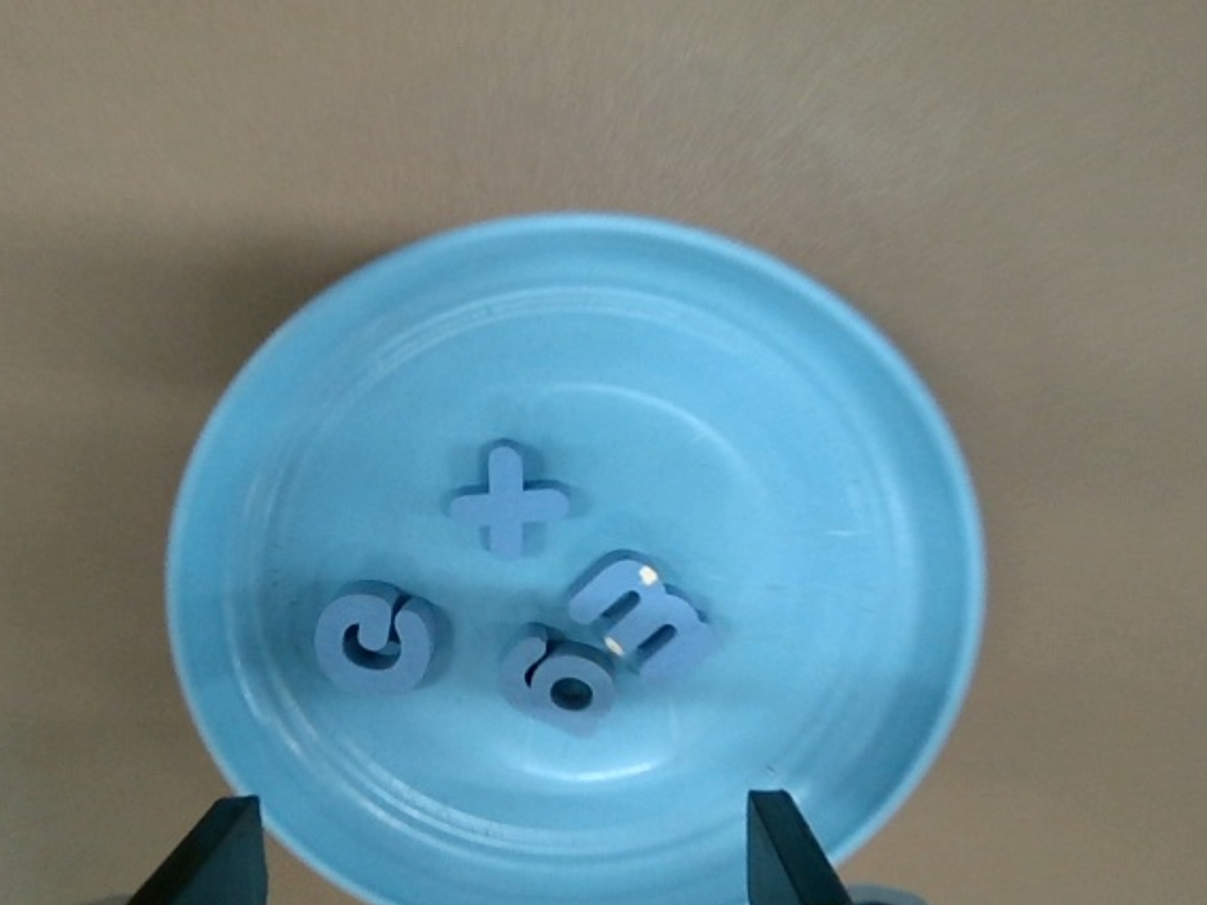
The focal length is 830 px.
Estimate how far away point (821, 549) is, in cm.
21.4
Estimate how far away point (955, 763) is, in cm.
24.2
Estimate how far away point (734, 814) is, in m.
0.24
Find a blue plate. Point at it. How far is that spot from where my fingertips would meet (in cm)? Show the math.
Where the fingertips would meet: at (505, 810), depth ≈ 16.4 cm
Blue plate: at (717, 432), depth ≈ 20.5 cm
Forward = object depth − fingertip depth = 20.5 − 16.4 = 4.1 cm
Right of the fingertips ≈ 5.0 cm
Down from the fingertips ≈ -7.9 cm
Distance = √(forward² + right² + down²) = √(4.1² + 5.0² + (-7.9)²) = 10.2 cm
